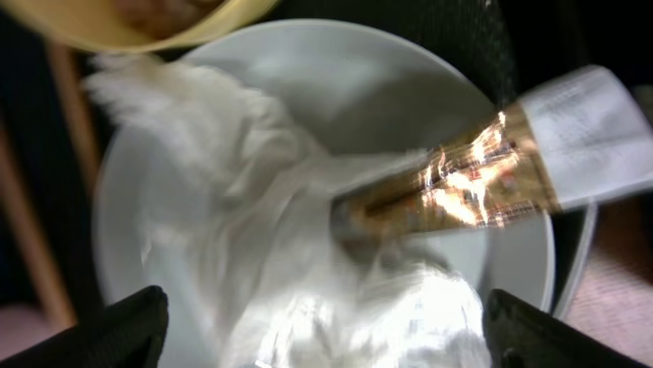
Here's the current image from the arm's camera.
Is the plate near x=374, y=95 within 0.9 inches of the gripper's line of approach? Answer yes or no.
no

How far back from the lens is the plate near x=374, y=95? I need it in inches.
5.2 inches

The gold-brown wrapper near x=480, y=185 relative to the end effector axis, up/down, as seen from the wrist camera? I need it in inches.
up by 1.2 inches

Should the TCP slide left or right to align with the gold-brown wrapper near x=480, y=185?
right

Tool tip moves 1 inch along its heading. Still short of the gold-brown wrapper near x=480, y=185 afterwards? Answer yes or no.
no

